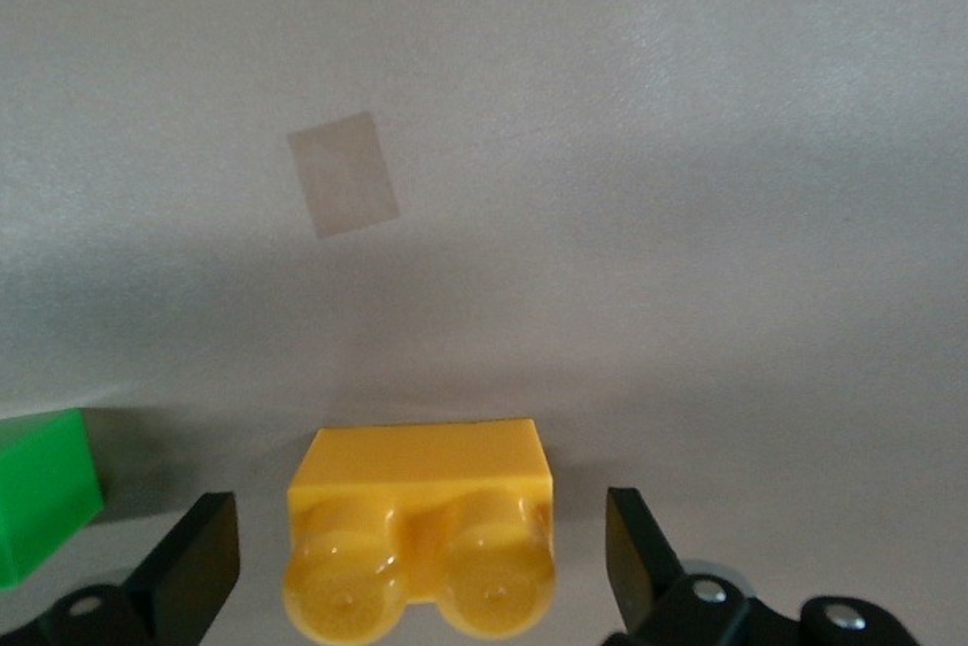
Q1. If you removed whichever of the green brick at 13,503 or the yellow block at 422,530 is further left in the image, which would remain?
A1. the yellow block

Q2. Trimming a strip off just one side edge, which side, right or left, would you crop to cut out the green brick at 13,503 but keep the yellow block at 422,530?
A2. left

